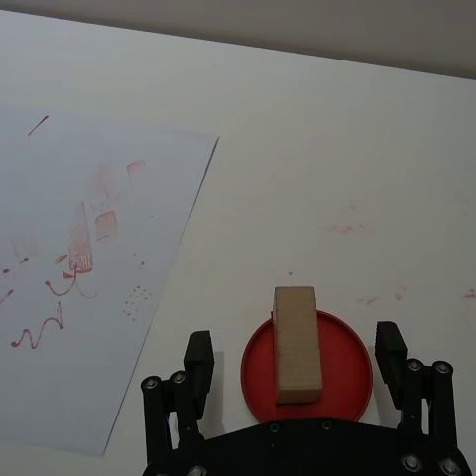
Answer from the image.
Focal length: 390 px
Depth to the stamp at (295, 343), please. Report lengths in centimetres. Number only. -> 18.3
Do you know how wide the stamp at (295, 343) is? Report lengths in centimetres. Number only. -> 2.1
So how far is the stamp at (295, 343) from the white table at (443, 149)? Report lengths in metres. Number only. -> 0.186
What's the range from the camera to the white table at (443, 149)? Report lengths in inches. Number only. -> 11.0
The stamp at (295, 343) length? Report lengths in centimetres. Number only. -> 5.5
